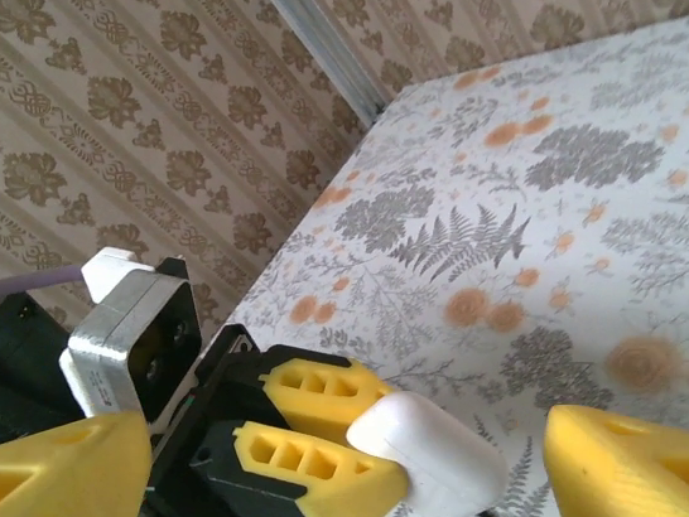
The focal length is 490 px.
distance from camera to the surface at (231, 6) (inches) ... 28.8
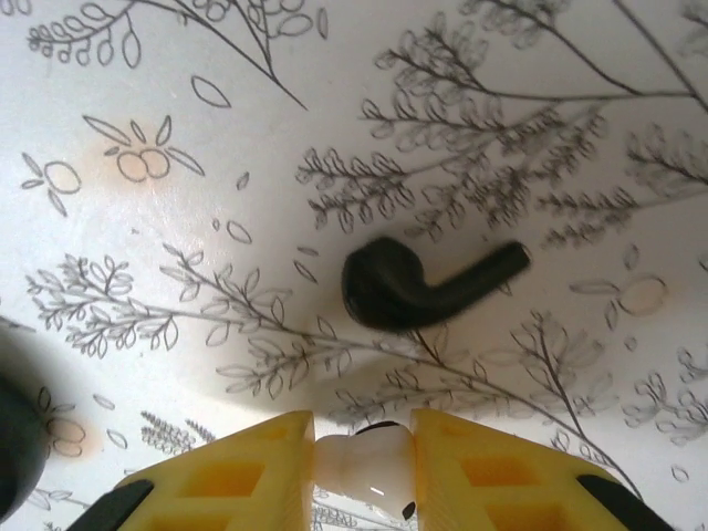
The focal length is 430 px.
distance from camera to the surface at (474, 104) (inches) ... 2.7
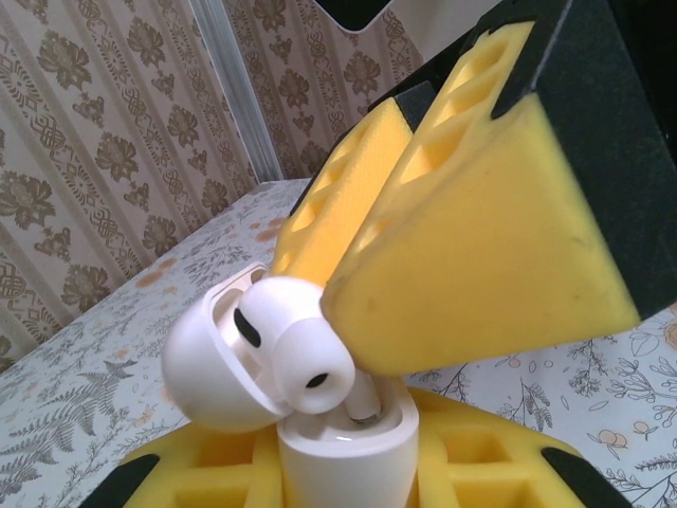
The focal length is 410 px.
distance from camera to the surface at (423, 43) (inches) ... 5.2
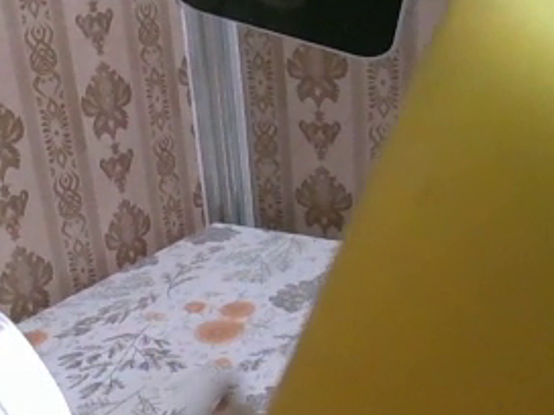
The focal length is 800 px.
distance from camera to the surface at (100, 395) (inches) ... 21.5
